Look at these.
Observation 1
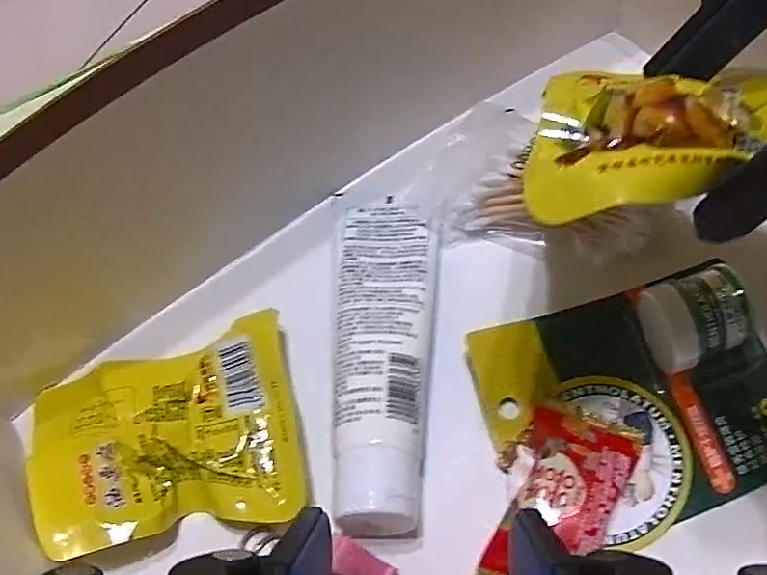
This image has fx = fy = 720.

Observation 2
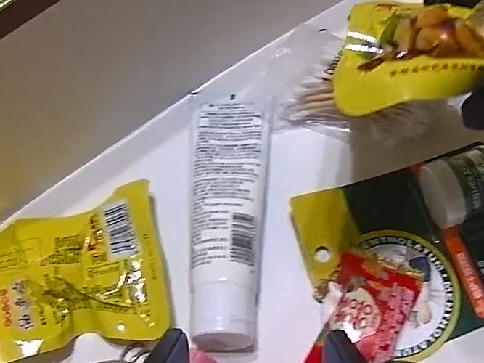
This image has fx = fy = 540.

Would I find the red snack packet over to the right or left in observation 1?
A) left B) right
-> B) right
